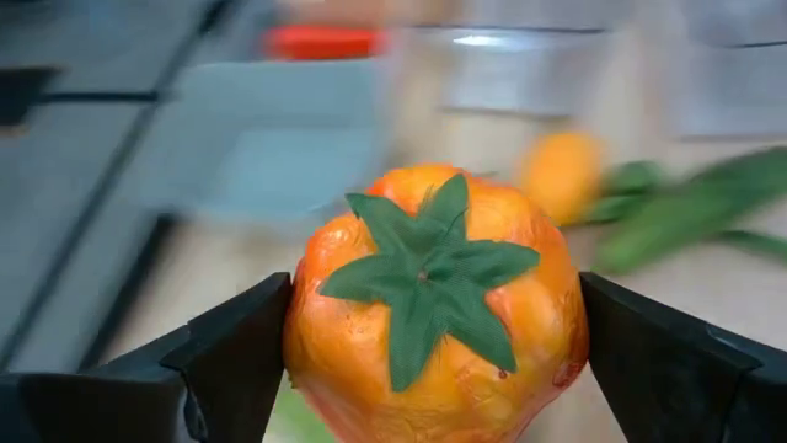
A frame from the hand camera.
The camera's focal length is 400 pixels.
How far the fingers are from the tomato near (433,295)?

2.8 centimeters.

